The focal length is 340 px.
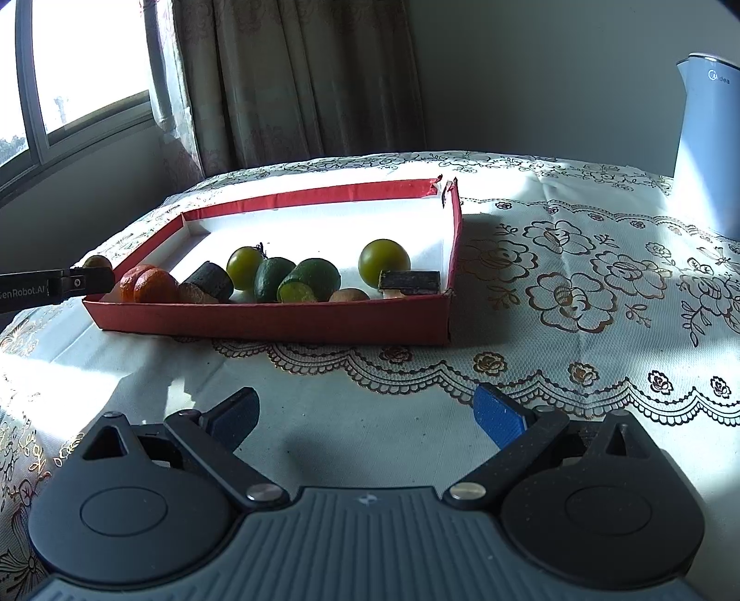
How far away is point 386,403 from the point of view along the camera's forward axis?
0.541 feet

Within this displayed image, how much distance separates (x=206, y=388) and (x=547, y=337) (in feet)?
0.658

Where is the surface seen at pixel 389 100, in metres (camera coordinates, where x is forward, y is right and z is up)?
(1.073, 0.084, 0.735)

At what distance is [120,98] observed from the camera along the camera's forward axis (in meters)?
0.647

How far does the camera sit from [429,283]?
0.182 m

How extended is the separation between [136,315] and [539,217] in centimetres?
36.6

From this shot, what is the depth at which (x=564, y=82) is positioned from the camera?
75.8cm

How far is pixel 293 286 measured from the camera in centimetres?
20.8

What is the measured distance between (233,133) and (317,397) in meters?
0.793

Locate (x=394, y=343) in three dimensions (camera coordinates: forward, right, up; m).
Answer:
(0.193, 0.016, -0.020)

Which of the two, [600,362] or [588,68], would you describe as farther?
[588,68]

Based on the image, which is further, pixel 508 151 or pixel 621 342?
pixel 508 151

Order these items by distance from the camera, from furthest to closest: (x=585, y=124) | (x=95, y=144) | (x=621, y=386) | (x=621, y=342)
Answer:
(x=585, y=124)
(x=95, y=144)
(x=621, y=342)
(x=621, y=386)

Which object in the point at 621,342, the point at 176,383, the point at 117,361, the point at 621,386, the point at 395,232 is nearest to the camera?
the point at 621,386

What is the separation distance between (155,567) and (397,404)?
13.8 centimetres

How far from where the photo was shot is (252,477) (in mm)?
63

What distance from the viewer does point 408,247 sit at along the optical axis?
28.0 centimetres

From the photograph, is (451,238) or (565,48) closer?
(451,238)

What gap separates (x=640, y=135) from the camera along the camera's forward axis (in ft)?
2.209

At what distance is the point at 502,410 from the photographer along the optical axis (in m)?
0.102

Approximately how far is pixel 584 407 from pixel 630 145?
1.035m

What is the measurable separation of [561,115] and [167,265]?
1.107 m

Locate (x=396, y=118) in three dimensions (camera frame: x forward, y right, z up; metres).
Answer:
(1.125, 0.110, 0.690)
